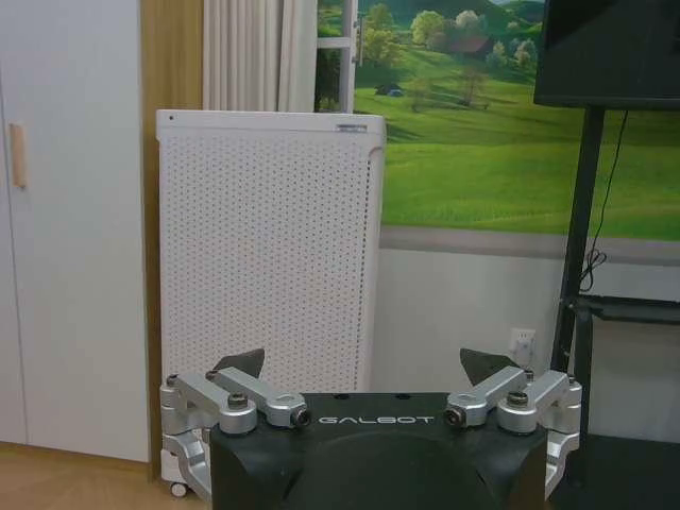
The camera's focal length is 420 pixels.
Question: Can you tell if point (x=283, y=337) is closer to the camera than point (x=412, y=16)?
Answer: yes

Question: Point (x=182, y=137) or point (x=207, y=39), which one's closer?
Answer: point (x=182, y=137)

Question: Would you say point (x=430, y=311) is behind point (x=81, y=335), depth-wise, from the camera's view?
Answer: yes

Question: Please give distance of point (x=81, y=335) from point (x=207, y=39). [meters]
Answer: 0.99

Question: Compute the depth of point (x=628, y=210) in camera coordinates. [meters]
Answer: 1.38

